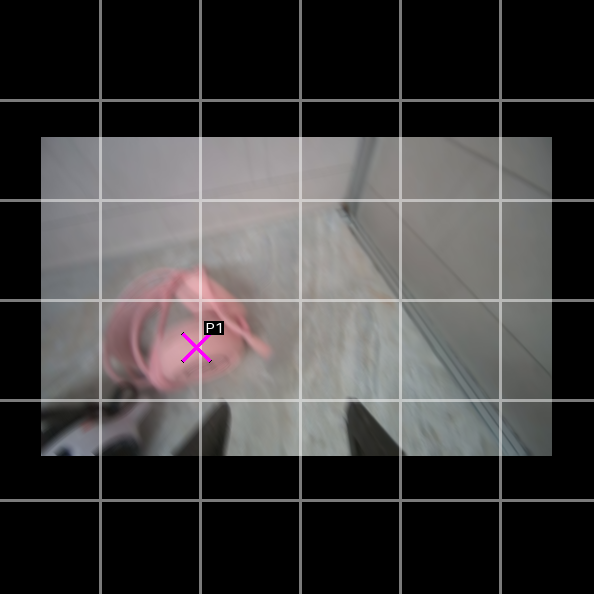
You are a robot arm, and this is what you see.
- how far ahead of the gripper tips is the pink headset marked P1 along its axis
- 0.099 m along the approach axis.
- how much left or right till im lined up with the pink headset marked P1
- That's 0.098 m left.
